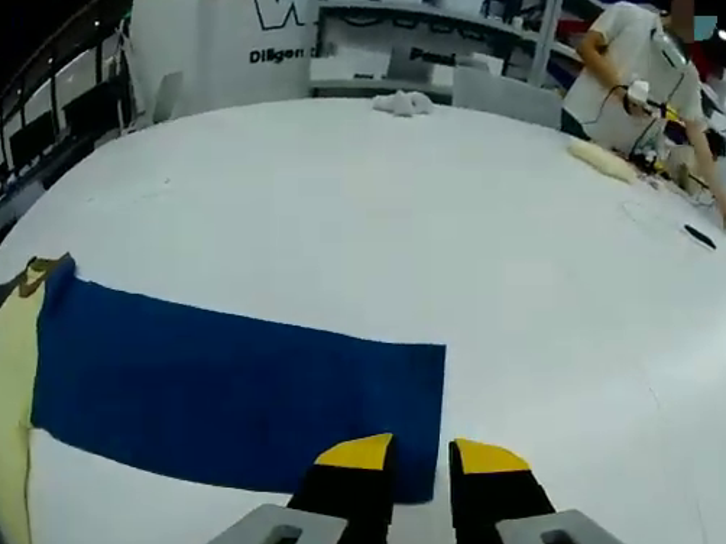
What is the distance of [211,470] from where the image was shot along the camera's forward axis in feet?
0.376

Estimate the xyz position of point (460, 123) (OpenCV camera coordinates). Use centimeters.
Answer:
(21.7, -35.8, 64.0)

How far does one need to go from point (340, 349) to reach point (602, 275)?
25.8cm

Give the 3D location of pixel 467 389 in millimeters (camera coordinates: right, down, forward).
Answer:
(57, 65, 153)

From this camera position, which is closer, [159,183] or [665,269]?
[665,269]

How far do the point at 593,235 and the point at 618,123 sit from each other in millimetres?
964

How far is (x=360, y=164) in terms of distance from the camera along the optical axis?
0.388 meters

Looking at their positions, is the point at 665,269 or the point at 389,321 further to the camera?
the point at 665,269

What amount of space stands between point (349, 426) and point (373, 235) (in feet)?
0.544

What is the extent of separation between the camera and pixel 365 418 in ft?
0.459

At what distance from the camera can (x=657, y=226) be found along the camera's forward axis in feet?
1.152

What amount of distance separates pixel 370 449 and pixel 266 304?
13.5 centimetres

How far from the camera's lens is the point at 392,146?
45.2cm

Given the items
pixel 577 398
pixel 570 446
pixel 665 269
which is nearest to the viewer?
pixel 570 446

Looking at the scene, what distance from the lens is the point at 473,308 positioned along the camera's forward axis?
0.653 feet

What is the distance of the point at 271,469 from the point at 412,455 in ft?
0.227

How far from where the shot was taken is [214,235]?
10.35 inches

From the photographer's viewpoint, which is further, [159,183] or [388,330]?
[159,183]

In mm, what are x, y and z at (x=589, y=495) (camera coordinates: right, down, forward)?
(115, 117, 94)

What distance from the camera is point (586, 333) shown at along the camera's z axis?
180 mm

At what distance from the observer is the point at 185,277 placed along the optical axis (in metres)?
0.221

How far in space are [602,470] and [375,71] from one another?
2.250 m

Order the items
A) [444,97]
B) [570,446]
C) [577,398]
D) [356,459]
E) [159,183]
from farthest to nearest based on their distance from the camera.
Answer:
[444,97] → [159,183] → [577,398] → [570,446] → [356,459]
